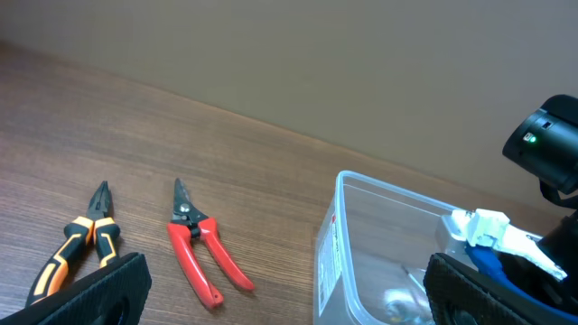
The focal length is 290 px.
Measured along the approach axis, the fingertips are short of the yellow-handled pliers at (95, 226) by 138 millimeters.
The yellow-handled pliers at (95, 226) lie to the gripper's left.
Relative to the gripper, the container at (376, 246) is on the right.
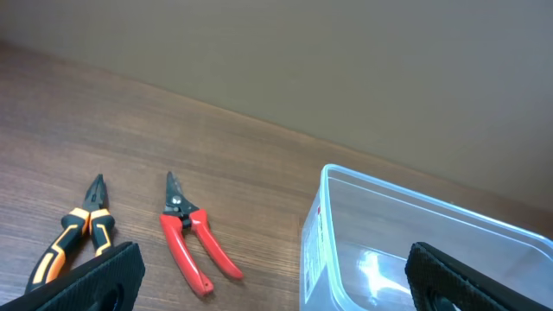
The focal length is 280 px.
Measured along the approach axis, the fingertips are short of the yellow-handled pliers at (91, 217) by 138 millimeters.
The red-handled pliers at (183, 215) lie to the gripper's left.
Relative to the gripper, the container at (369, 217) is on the right.
